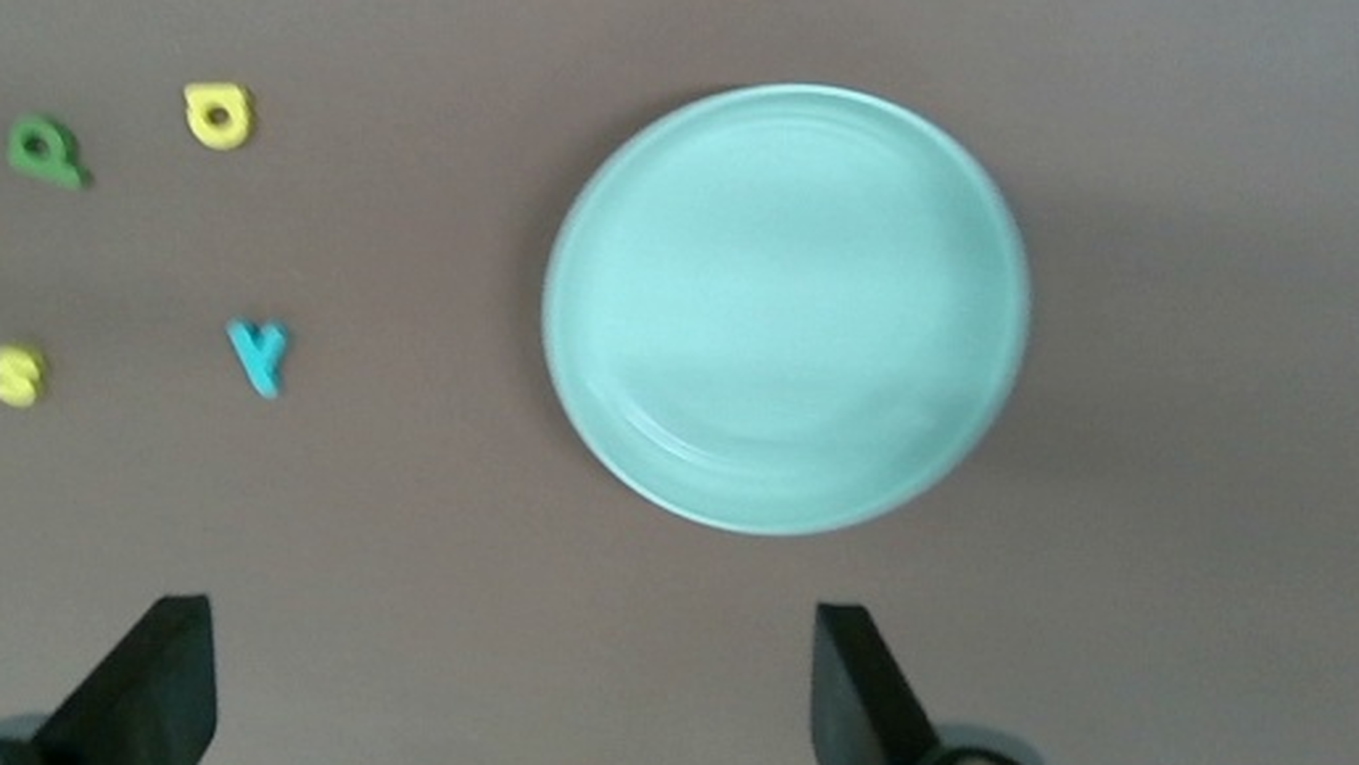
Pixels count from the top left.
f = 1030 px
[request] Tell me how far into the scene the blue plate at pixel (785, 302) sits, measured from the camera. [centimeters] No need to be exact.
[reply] 45
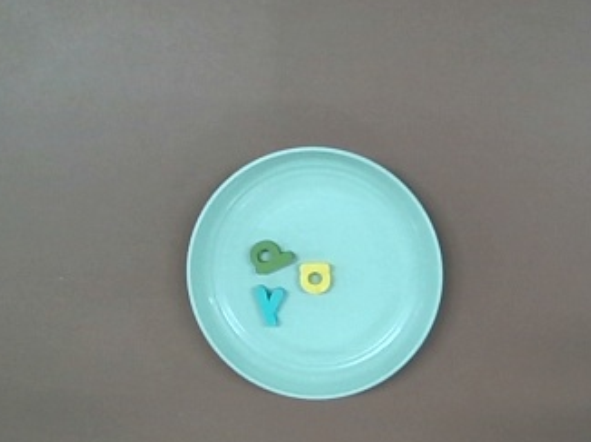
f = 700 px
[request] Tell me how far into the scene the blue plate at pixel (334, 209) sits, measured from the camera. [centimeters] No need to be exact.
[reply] 56
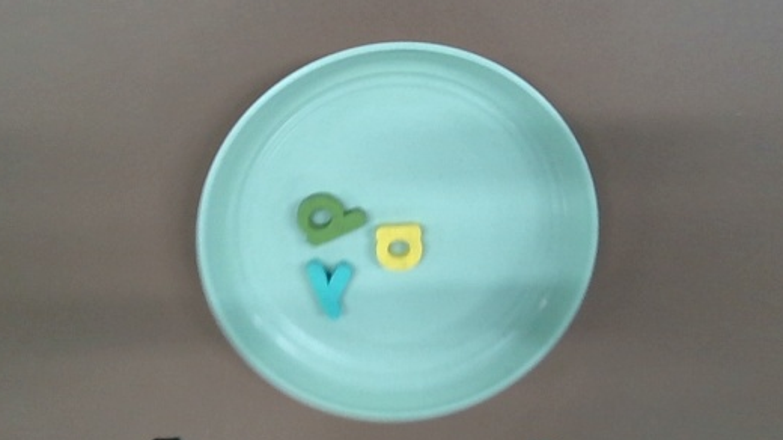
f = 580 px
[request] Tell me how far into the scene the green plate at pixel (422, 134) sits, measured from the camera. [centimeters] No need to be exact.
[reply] 29
